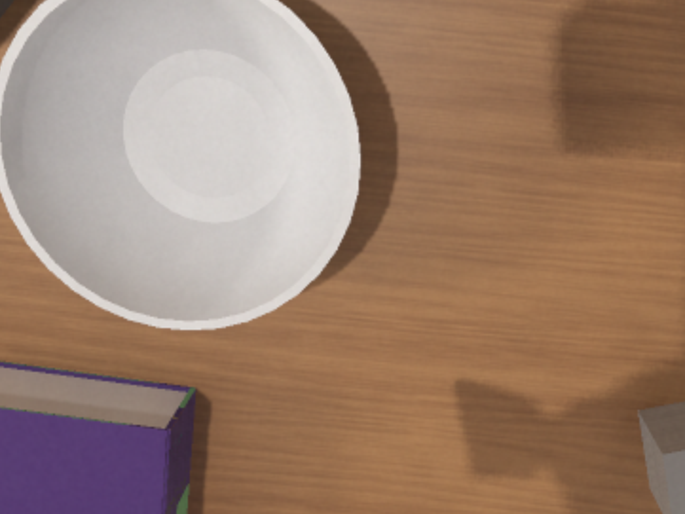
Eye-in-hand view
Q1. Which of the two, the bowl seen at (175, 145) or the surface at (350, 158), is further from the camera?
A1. My answer is the bowl seen at (175, 145).

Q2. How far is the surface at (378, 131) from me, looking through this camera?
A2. Looks like 29.6 cm.

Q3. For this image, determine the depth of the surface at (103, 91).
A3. 29.0 cm from the camera.

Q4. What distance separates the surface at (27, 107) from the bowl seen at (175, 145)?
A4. I get 4.9 cm.

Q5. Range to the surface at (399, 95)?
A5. The surface at (399, 95) sits about 29.2 cm away.

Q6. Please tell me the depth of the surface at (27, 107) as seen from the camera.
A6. Approximately 27.0 cm.

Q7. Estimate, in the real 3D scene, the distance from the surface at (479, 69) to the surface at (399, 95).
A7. Around 2.9 cm, point to point.

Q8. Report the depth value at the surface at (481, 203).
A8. That's 29.9 cm.

